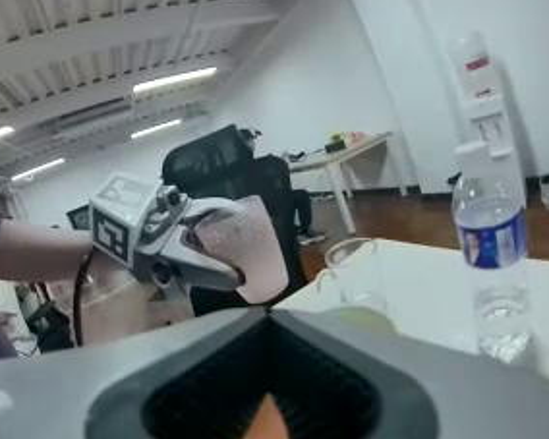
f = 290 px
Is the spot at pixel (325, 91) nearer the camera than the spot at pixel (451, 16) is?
No
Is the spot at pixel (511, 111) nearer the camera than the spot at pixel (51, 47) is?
Yes
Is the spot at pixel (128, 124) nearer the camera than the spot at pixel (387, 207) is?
No
